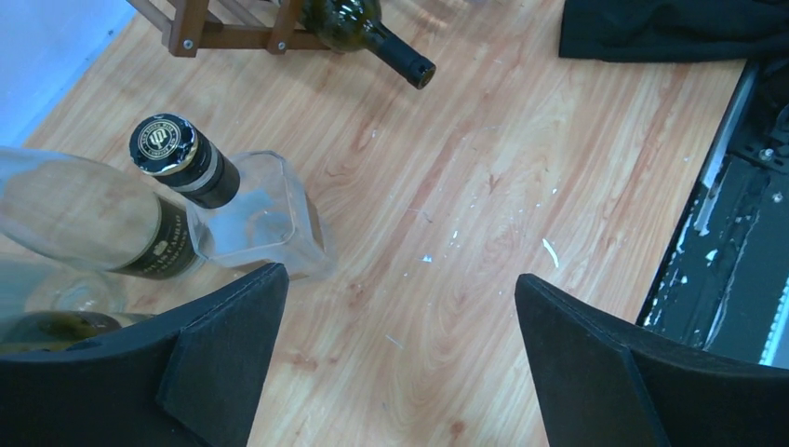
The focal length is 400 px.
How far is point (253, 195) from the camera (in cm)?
23.8
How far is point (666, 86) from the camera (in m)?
0.490
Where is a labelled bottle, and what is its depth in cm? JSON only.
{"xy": [256, 223], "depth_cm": 24.3}
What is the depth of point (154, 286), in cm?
43.2
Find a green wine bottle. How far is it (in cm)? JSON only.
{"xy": [343, 20], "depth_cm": 39.9}
